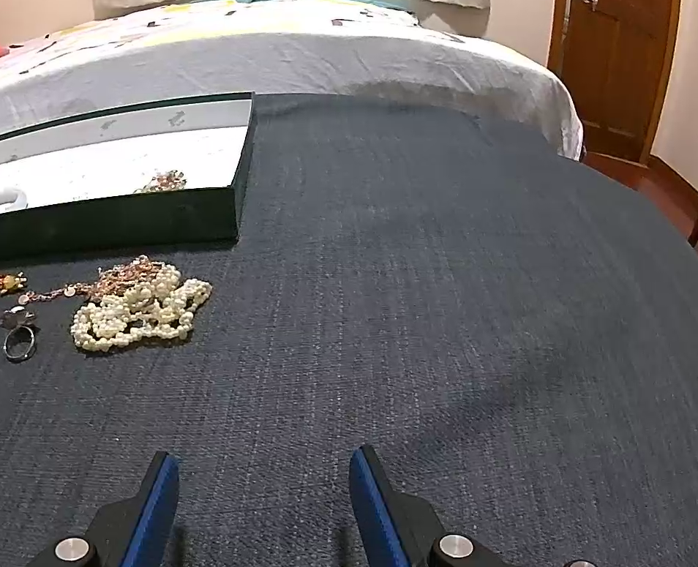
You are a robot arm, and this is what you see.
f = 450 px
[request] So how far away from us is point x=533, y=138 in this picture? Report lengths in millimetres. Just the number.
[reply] 516
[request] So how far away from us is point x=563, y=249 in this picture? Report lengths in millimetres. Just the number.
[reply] 282
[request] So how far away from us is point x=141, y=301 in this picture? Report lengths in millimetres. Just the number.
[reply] 197
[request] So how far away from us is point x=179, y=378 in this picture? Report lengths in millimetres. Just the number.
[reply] 174
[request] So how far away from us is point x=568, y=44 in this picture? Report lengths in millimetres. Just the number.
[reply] 1775
